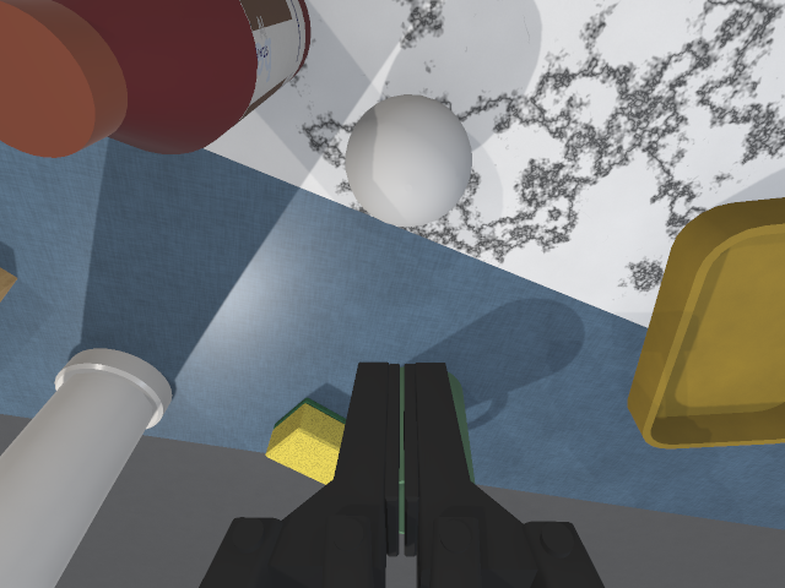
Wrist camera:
How much more forward travel do the fingers need to be level with the ball in millimetres?
123mm
How far forward, along the gripper's axis, is the bottle from the tips of the jaws in millimetres?
46mm
am I lined up on the bottle to within 40mm
Write 1 for yes and 0 for no.
0
what's the side-to-side gap from the fingers to the ball
(Unit: millimetres)
right by 3mm
